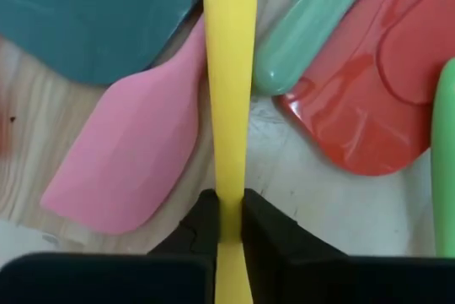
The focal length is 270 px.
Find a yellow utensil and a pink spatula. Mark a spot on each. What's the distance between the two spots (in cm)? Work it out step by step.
Yellow utensil: pixel (229, 46), depth: about 7.1 cm
Pink spatula: pixel (120, 170), depth: about 8.6 cm
Difference across the image: about 4.7 cm
Depth difference = 8.6 - 7.1 = 1.5 cm
Total distance = sqrt(difference across the image^2 + depth difference^2) = sqrt(4.7^2 + 1.5^2) = 4.9 cm
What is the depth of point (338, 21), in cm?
8.1
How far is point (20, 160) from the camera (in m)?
0.087
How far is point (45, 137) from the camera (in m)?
0.087
